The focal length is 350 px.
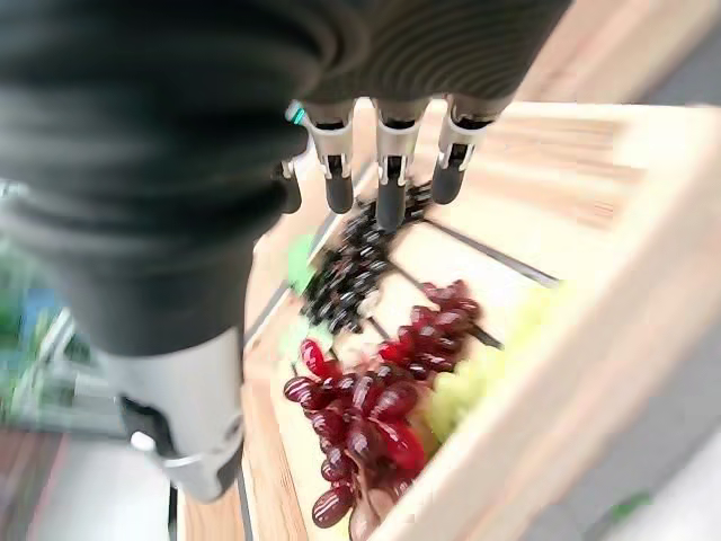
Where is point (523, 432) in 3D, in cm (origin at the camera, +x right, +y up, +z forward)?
(8.4, -6.8, 16.7)

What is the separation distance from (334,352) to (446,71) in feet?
1.086

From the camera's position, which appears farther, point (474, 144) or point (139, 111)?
point (474, 144)

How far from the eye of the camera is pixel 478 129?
0.125 meters

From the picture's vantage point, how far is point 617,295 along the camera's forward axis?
0.150m

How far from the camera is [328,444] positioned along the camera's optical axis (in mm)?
242

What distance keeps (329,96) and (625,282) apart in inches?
5.65

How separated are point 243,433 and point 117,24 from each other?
0.082 m

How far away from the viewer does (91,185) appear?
0.047 metres

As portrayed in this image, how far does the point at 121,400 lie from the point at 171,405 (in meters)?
0.011

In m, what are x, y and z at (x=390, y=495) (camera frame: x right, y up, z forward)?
(0.028, -0.123, 0.211)

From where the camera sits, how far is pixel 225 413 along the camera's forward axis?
0.079m

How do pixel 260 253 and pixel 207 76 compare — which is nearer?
pixel 207 76

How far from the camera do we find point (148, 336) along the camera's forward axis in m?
0.061

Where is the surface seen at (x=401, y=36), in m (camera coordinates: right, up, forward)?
(0.010, 0.043, 0.061)

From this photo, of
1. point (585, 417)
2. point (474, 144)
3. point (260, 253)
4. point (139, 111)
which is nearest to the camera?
point (139, 111)

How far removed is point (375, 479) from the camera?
0.218 meters

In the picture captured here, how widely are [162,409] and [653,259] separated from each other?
0.187 m

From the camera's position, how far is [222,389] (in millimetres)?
75

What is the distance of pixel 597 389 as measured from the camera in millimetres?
181

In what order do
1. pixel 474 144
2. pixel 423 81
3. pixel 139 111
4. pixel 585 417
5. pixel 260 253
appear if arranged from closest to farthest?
pixel 139 111 < pixel 423 81 < pixel 474 144 < pixel 585 417 < pixel 260 253

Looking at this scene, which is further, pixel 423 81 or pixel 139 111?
pixel 423 81

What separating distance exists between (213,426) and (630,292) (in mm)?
171
